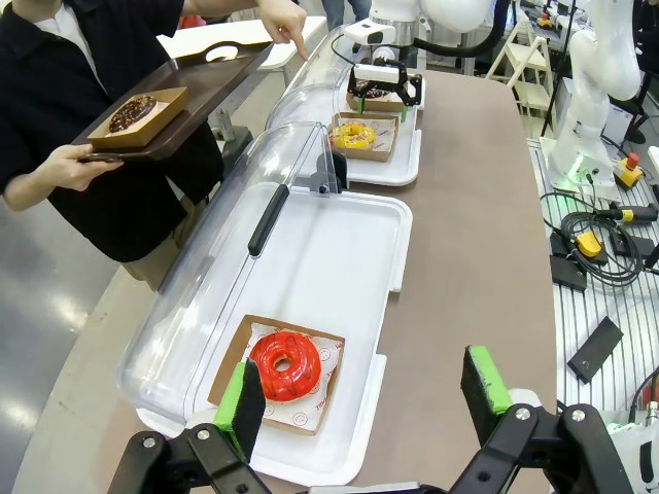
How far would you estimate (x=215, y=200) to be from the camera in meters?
0.452

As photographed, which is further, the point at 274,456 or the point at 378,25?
the point at 378,25

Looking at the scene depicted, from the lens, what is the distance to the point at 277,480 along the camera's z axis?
0.378 metres

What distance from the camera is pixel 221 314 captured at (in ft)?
1.084

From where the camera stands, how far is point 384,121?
77.7 centimetres

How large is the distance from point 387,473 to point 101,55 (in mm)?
784

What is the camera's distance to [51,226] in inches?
79.23

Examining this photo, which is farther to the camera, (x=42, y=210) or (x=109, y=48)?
(x=42, y=210)

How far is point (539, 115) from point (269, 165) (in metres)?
2.241

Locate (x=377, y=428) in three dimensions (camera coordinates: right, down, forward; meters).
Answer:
(0.060, 0.216, 0.420)

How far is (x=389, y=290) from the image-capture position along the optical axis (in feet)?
1.680

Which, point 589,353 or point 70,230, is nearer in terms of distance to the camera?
point 589,353

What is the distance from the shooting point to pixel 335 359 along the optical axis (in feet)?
1.508

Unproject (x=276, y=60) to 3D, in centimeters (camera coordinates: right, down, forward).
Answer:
(-17.2, -63.5, 112.2)

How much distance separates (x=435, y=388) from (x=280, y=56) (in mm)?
1132

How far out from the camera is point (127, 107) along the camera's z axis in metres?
0.498

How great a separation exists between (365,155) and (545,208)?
0.475m

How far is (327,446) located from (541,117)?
237.8 centimetres

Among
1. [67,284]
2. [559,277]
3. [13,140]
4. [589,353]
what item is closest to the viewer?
[13,140]

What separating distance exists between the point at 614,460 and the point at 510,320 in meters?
0.476

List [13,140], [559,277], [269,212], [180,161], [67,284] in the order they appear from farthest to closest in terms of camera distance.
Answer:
[67,284], [180,161], [559,277], [13,140], [269,212]

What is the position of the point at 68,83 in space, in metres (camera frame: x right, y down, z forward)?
(-0.444, -0.287, 0.484)

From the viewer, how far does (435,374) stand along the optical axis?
45.7cm
